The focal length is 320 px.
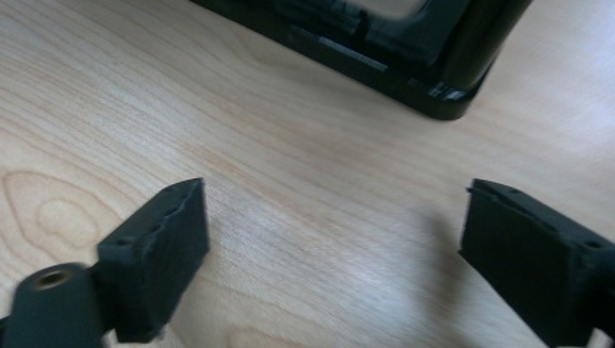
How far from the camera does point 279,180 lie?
112 millimetres

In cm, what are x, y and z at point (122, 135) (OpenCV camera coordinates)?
(-7.1, -1.5, 12.1)

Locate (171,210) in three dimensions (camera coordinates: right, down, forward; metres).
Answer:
(-0.030, 0.008, 0.069)

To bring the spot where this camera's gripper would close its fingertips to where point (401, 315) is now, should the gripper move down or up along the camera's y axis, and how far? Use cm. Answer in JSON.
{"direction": "down", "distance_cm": 3.5}

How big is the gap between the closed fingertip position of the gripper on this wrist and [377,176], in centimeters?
1.8

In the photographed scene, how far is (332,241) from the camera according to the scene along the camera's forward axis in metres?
0.103

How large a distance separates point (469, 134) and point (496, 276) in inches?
2.52

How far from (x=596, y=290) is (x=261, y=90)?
11.7 centimetres

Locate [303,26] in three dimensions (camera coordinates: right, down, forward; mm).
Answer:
(-1, -61, 131)

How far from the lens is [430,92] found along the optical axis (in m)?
0.117

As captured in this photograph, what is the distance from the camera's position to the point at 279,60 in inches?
5.44

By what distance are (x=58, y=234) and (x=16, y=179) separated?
0.030m

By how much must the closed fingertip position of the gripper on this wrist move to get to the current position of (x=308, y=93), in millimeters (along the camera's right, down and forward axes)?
(-8, -40, 18)

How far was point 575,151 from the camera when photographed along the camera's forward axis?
0.391 ft

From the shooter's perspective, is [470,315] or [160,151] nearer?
[470,315]

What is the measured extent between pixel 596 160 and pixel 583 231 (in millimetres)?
81

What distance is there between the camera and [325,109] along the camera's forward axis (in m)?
0.127

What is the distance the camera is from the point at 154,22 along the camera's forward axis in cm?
14.9

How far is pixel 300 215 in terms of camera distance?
107mm

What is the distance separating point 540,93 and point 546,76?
1.1cm

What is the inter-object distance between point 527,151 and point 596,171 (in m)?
0.025

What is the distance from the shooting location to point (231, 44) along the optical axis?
0.467ft

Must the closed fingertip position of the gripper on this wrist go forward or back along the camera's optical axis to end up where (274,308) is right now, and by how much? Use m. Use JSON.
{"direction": "back", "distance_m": 0.019}

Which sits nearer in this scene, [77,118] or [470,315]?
[470,315]

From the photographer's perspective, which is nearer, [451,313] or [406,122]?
[451,313]
